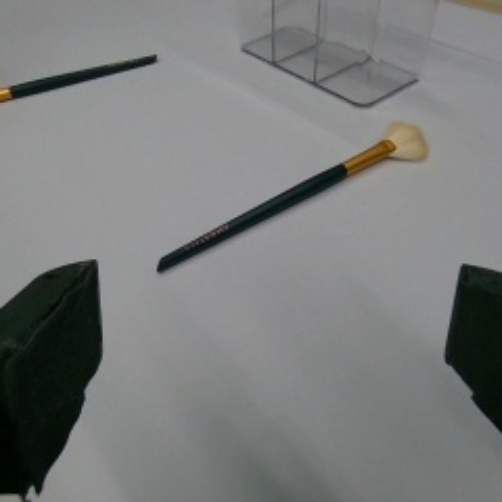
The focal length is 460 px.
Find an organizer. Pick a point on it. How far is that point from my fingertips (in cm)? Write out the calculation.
Where the fingertips would meet: pixel (265, 277), depth ≈ 11.2 cm
Organizer: pixel (352, 44), depth ≈ 26.2 cm
Forward = object depth - fingertip depth = 26.2 - 11.2 = 15.0 cm
Right of the fingertips ≈ 6.2 cm
Down from the fingertips ≈ -12.6 cm
Distance = √(forward² + right² + down²) = √(15.0² + 6.2² + (-12.6)²) = 20.5 cm
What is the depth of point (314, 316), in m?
0.183
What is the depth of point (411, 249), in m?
0.202
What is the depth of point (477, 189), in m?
0.224
